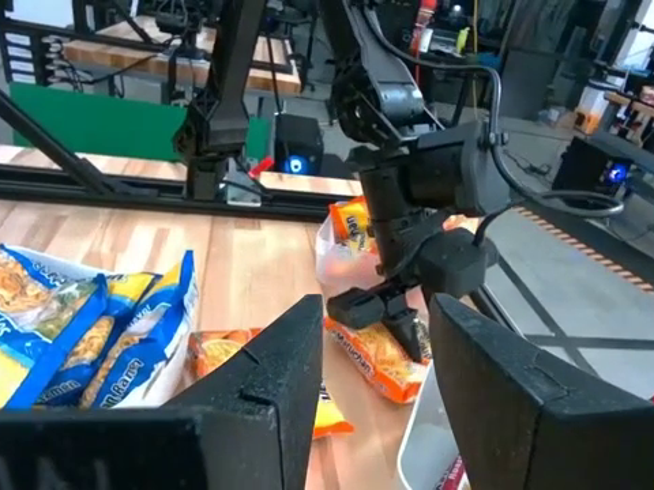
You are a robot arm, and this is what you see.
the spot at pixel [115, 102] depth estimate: 1.51 meters.
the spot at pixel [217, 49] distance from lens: 0.56 meters.
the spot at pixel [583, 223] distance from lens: 3.15 meters.
